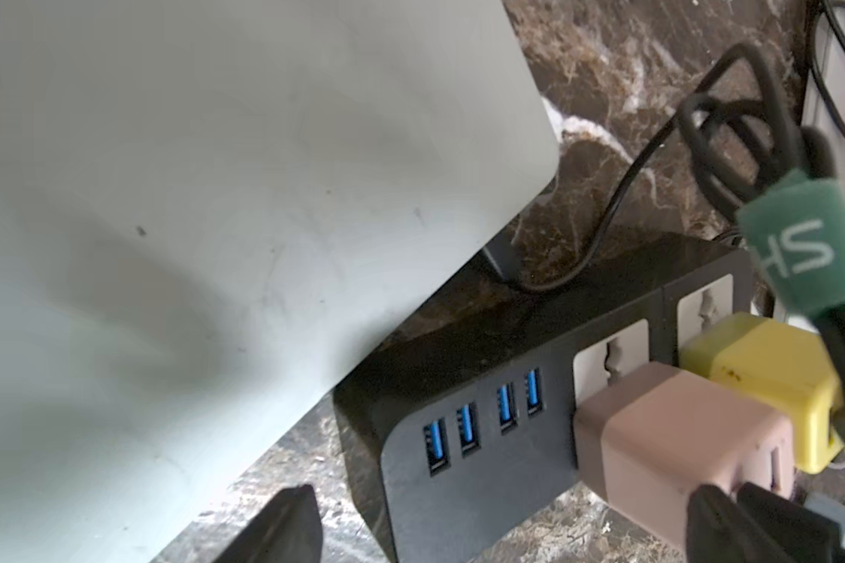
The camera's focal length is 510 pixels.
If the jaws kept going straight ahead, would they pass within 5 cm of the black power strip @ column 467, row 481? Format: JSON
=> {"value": true}
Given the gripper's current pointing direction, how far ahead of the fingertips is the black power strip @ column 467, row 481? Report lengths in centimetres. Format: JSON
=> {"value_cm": 2.7}
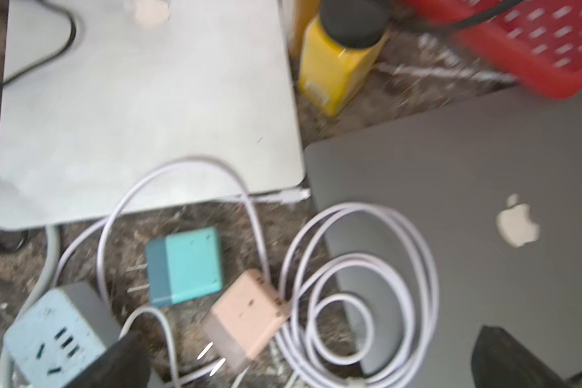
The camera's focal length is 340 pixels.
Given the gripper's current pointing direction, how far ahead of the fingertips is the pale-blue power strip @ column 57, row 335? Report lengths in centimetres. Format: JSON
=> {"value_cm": 7.1}
